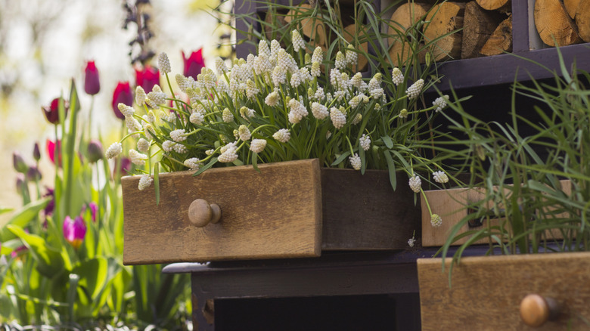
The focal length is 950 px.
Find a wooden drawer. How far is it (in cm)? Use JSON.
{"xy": [267, 214], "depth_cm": 101.8}
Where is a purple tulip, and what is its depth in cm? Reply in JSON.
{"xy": [122, 97], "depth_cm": 172.4}
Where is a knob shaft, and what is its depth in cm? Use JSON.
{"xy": [538, 310], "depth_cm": 83.4}
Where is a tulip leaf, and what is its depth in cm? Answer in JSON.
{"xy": [40, 252], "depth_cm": 158.5}
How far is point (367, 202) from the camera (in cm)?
103.6
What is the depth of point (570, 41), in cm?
109.1
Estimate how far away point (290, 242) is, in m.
1.00
